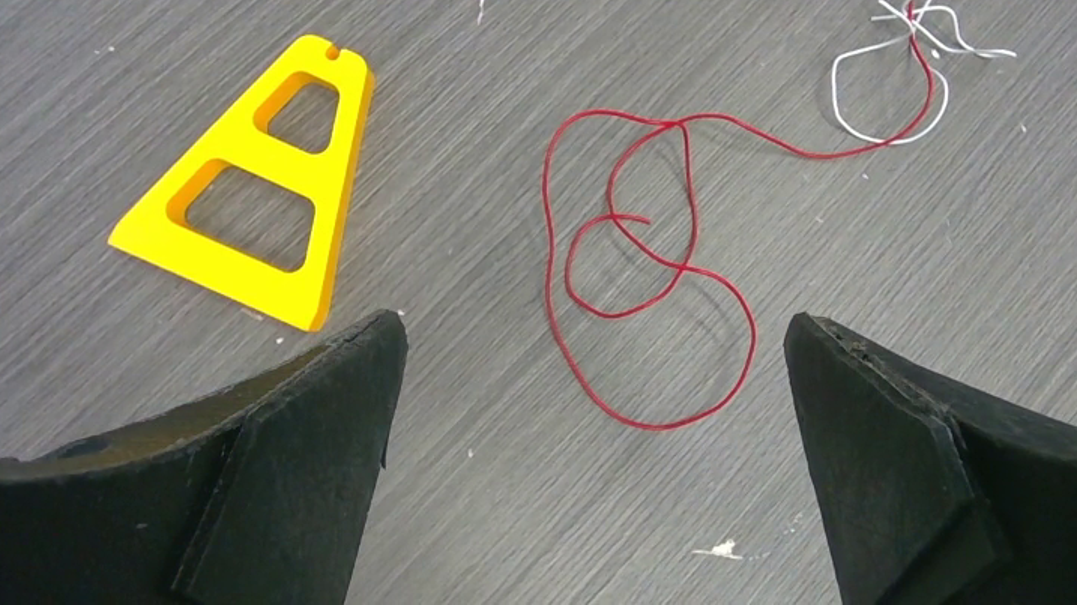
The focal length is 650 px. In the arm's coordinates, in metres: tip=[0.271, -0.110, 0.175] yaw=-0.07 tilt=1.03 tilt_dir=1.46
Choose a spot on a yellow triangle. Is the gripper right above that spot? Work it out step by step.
Yellow triangle: at (155, 236)
Spot straight below the gripper: (583, 337)
Offset right in the picture: about -0.188 m
Offset up in the picture: about 0.043 m
Picture right, in the arm's axes = (cos(yaw), sin(yaw)) = (cos(-0.07), sin(-0.07)) = (0.998, -0.070)
Picture up, in the arm's axes = (-sin(yaw), cos(yaw)) = (0.070, 0.998)
Move = offset right * picture right + offset up * picture up = -0.188 * (0.998, -0.070) + 0.043 * (0.070, 0.998) = (-0.185, 0.056) m
Goal = tip + move = (0.271, -0.110) + (-0.185, 0.056) = (0.086, -0.054) m
Length of the move = sqrt((-0.185)^2 + 0.056^2) = 0.193 m
Lined up (within 0.02 m)? 0.193 >= 0.02, so no
